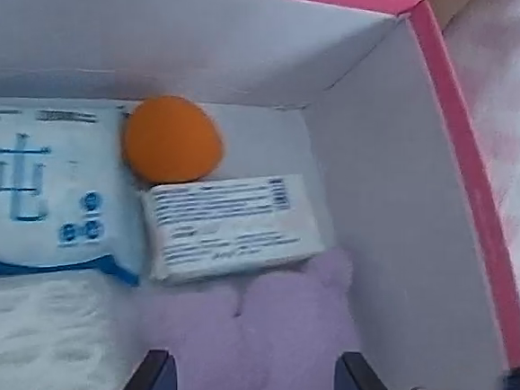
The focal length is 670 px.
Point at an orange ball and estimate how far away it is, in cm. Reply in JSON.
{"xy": [172, 137], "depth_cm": 29.4}
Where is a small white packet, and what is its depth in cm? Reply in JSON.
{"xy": [231, 226], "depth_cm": 30.1}
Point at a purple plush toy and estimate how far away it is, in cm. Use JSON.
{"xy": [257, 344], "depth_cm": 27.4}
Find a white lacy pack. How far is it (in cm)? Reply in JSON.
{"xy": [10, 344], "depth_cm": 23.8}
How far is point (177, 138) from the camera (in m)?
0.295
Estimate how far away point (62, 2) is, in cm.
23.8
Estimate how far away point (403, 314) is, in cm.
30.0
